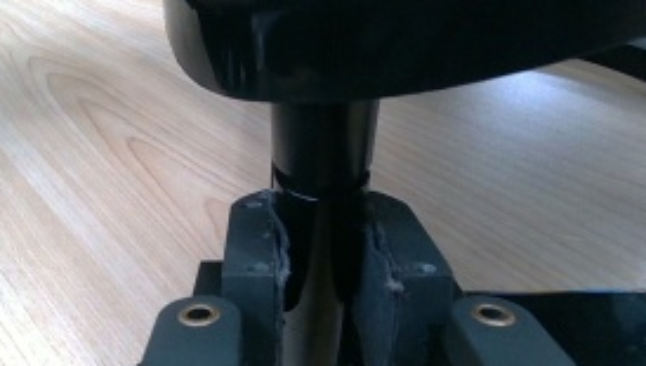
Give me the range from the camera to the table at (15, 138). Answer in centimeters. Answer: 22.2 cm
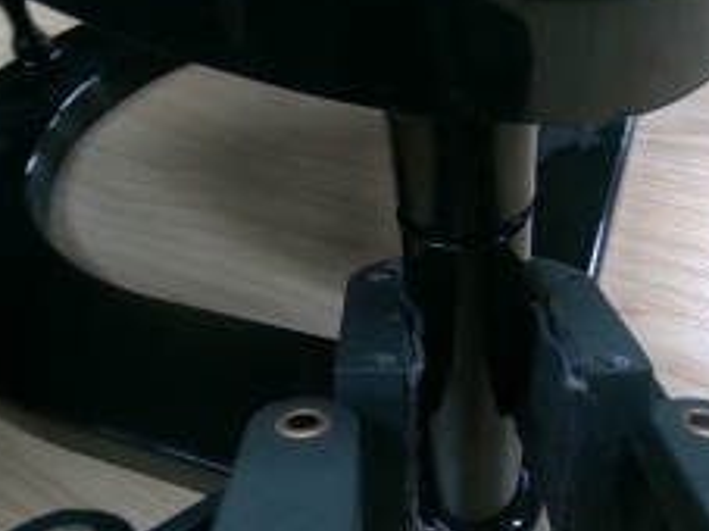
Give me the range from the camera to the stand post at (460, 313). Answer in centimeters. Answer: 8.3 cm
